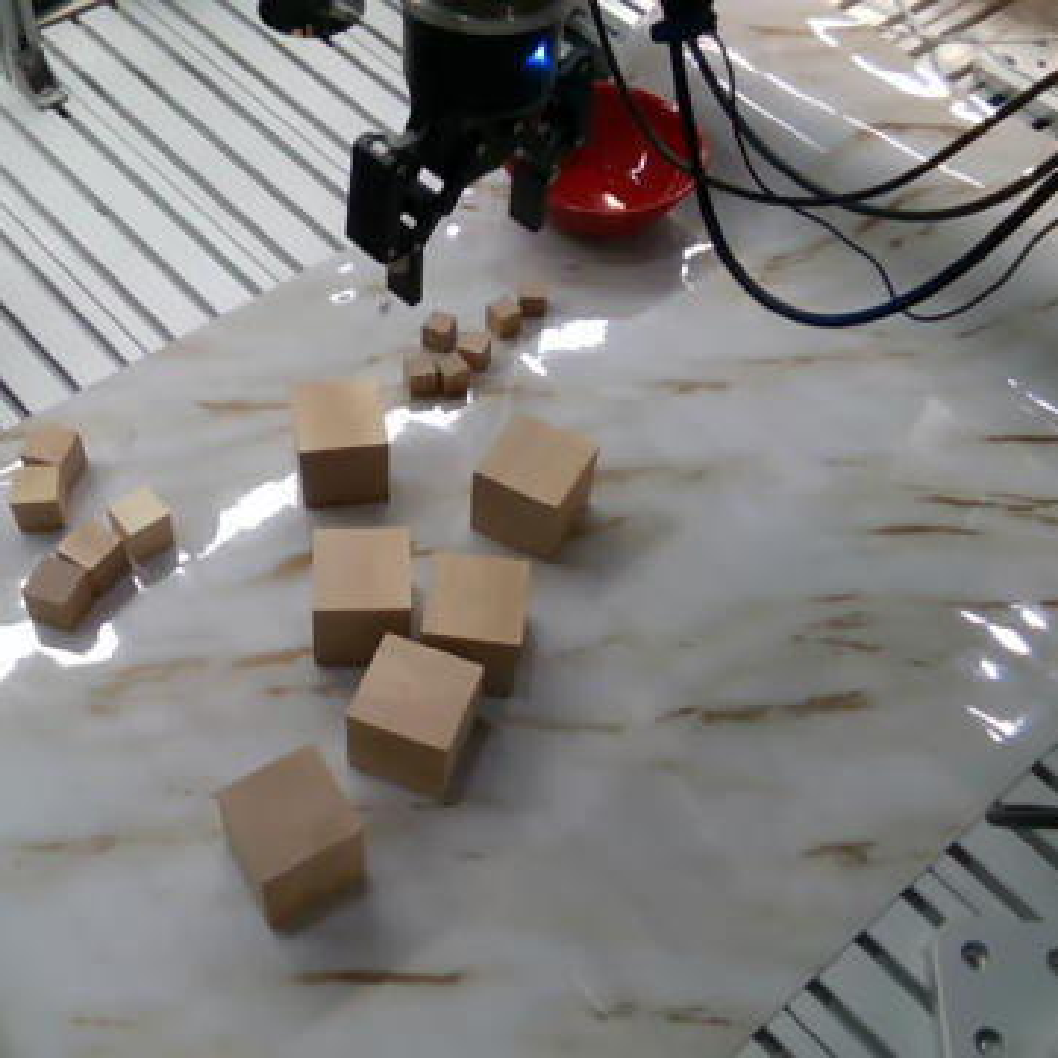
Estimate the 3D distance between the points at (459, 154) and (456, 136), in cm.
0.9
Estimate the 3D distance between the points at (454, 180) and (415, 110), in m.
0.04
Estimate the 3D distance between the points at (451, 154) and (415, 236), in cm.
4.4
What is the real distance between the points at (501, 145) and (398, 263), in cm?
7.8
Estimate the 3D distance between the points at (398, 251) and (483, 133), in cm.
7.2
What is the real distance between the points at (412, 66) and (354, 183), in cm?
6.2
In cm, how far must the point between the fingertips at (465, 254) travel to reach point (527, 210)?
4.4
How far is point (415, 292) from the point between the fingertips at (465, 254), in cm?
4.8
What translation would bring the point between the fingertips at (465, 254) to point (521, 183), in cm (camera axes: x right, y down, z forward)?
3.0, -3.8, 0.0
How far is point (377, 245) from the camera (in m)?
0.67
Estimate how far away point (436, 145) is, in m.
0.65
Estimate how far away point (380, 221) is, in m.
0.66
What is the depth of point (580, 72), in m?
0.69
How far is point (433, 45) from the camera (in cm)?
61.1
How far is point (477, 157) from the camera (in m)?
0.66
